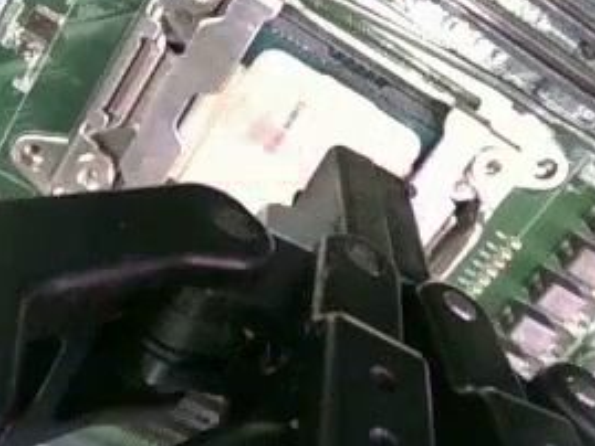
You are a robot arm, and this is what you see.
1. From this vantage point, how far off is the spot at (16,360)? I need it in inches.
~2.9in
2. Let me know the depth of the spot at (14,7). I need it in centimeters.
~17.6cm
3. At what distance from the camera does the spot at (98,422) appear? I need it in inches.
~4.2in
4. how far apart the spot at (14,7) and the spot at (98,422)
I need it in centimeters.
~10.3cm
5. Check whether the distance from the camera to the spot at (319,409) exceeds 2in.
yes
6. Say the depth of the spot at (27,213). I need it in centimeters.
~9.3cm
